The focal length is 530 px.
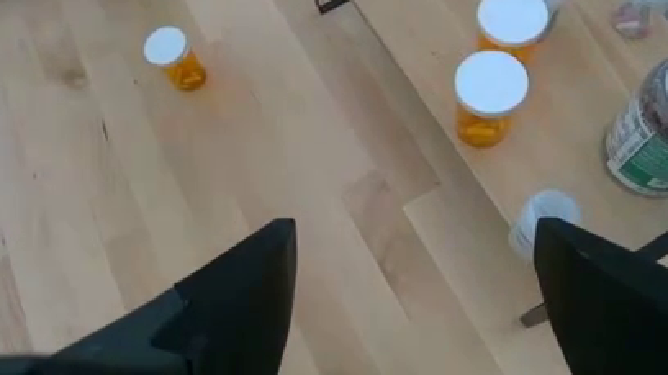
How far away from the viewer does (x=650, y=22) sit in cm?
36.4

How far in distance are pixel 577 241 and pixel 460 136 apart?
0.295 metres

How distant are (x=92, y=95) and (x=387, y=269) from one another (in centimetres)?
39.5

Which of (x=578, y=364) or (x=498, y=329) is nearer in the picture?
(x=578, y=364)

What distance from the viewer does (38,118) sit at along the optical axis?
0.624 m

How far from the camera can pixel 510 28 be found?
0.324 m

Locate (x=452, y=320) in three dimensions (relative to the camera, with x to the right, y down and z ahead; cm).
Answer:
(10.5, 11.6, 47.2)

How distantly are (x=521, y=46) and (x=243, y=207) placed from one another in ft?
1.055

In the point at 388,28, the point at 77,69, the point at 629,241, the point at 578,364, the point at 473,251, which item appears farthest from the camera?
the point at 77,69

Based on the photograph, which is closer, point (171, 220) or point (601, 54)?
point (601, 54)

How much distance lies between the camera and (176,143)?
58.3cm

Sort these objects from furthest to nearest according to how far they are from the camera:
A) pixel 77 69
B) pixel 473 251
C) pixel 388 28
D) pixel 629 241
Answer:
pixel 77 69
pixel 473 251
pixel 388 28
pixel 629 241

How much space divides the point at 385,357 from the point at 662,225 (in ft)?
0.820

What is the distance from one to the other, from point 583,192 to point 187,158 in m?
0.397

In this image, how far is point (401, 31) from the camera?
415 mm

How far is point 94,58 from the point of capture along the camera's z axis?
63.9cm

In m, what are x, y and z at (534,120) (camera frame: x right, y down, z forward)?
(0.143, -0.048, 0.367)

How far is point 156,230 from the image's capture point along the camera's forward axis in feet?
1.816

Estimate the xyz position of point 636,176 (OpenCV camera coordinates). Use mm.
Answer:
(191, -7, 325)

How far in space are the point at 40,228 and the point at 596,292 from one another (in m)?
0.608

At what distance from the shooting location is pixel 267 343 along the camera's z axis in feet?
0.284

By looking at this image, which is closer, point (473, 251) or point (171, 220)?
point (473, 251)

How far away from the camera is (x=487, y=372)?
0.452 meters
